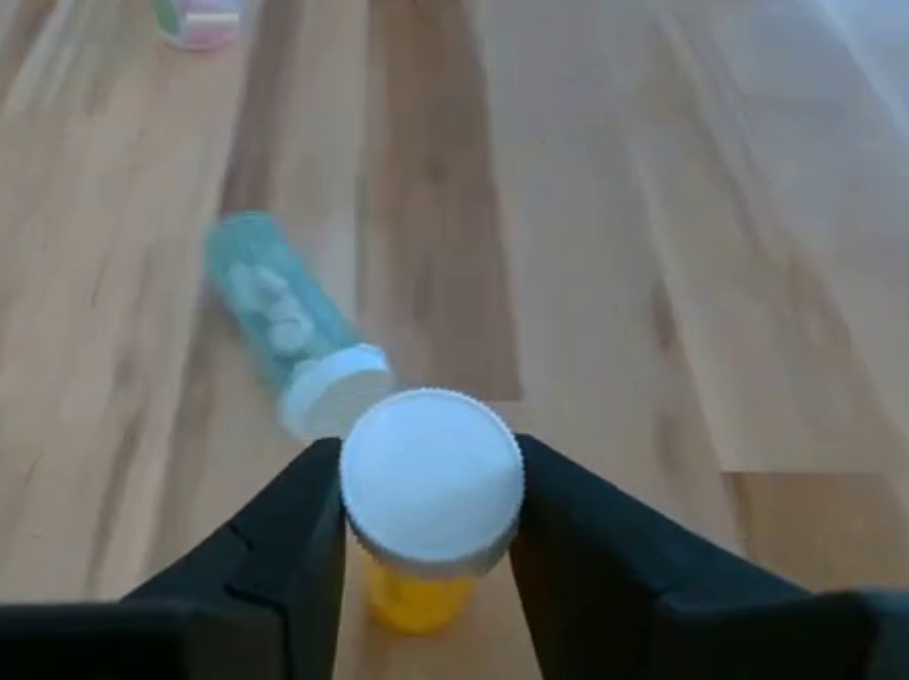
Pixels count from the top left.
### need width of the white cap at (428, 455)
About 25 mm.

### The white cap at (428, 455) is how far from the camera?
About 93 mm.

